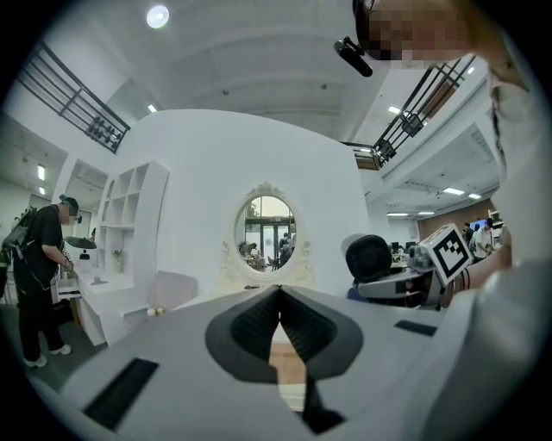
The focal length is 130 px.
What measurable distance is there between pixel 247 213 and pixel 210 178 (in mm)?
475

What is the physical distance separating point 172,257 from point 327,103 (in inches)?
219.46

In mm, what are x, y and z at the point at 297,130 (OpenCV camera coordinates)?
(196, -882, 1111)

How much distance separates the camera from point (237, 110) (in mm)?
3710

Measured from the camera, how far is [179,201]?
1018 mm

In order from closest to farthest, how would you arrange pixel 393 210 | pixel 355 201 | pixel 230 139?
pixel 355 201
pixel 230 139
pixel 393 210

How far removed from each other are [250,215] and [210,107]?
5058mm

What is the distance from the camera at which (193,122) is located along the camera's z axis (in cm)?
123.7

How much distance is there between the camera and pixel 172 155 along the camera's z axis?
114.1 centimetres

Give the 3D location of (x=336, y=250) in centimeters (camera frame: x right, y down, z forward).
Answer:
(42.8, 21.0, 87.3)

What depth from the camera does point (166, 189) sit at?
41.68 inches

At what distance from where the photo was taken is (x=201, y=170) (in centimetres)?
106.7

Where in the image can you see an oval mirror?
[266, 232]

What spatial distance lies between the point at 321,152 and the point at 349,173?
306 mm

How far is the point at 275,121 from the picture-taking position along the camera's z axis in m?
1.155

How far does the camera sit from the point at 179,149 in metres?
1.151

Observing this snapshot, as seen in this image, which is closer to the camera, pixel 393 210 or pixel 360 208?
pixel 360 208

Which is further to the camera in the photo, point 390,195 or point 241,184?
point 390,195
